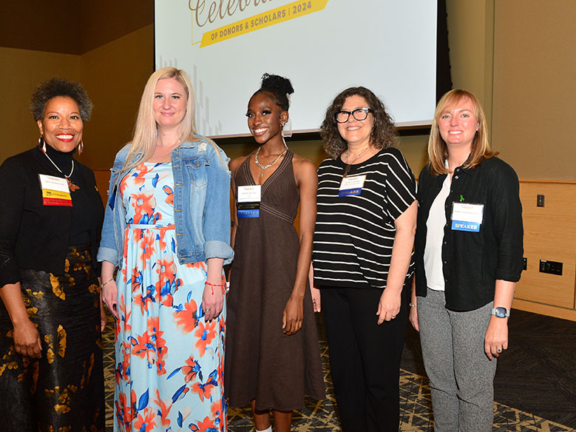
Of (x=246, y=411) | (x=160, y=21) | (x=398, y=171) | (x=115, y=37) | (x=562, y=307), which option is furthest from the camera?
(x=115, y=37)

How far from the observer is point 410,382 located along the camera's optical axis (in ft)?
9.84

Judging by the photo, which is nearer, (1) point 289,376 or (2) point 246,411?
(1) point 289,376

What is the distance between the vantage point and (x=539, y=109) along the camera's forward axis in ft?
13.9

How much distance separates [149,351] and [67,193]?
1.97 ft

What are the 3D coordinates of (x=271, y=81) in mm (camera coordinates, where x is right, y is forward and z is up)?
(-66, 2144, 543)

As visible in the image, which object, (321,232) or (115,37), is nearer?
(321,232)

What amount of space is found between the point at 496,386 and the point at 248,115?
6.75 ft

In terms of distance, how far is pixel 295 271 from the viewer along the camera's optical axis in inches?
80.6

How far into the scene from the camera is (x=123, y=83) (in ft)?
31.9

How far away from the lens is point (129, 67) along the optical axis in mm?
9537

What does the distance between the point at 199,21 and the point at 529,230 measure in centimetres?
441

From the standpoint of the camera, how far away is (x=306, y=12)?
5.12m

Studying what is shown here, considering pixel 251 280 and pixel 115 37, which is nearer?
pixel 251 280

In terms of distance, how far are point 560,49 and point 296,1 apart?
243 cm

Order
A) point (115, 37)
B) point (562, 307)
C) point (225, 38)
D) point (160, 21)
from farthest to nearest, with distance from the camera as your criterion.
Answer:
point (115, 37) > point (160, 21) > point (225, 38) > point (562, 307)

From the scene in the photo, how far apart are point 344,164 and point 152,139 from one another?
72 cm

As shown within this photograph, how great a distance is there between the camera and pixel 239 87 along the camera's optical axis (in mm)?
5932

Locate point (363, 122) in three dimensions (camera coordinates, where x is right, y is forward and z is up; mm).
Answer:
(277, 1964, 345)

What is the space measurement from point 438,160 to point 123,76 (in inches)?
351

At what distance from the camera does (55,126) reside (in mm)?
1792

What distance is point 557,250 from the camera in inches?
167

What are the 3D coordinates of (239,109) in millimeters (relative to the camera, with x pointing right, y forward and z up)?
(-555, 6005, 1213)
